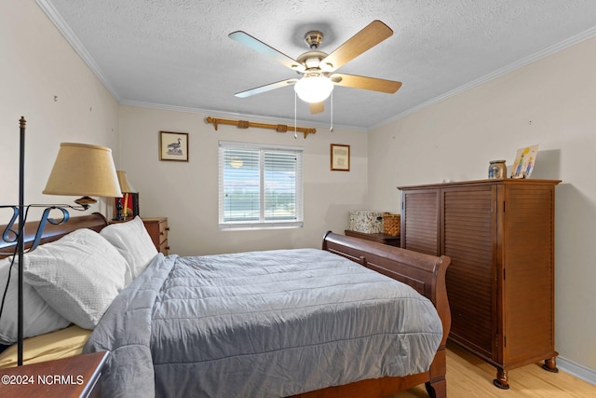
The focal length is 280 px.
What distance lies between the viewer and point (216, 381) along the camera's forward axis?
1.29m

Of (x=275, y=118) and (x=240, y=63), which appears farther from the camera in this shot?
(x=275, y=118)

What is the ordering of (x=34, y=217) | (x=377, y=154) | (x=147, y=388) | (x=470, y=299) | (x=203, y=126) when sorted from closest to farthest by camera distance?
(x=147, y=388) < (x=34, y=217) < (x=470, y=299) < (x=203, y=126) < (x=377, y=154)

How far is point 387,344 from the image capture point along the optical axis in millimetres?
1565

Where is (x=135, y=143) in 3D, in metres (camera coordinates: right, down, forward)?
(-1.98, -0.68, 3.46)

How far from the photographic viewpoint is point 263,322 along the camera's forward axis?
140 cm

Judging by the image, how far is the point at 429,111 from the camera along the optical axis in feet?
11.2

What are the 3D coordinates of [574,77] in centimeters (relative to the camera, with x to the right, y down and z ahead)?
(206, -90, 212)

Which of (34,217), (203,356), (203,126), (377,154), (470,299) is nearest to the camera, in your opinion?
(203,356)

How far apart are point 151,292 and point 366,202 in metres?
3.68

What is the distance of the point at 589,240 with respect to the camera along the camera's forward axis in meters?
2.05

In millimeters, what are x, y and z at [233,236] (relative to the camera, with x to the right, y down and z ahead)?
(-879, 506, 3861)

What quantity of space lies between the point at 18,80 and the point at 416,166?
3.69m

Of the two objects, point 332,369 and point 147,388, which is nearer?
point 147,388

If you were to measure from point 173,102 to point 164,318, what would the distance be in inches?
112

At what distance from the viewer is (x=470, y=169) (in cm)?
292

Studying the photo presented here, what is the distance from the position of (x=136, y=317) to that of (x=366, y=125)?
404 centimetres

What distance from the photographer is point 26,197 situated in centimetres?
162

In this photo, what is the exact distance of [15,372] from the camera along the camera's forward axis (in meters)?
0.80

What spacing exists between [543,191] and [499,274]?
735 millimetres

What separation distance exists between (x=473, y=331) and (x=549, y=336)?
547mm

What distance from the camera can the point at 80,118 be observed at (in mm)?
2285

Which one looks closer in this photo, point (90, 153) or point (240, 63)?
point (90, 153)
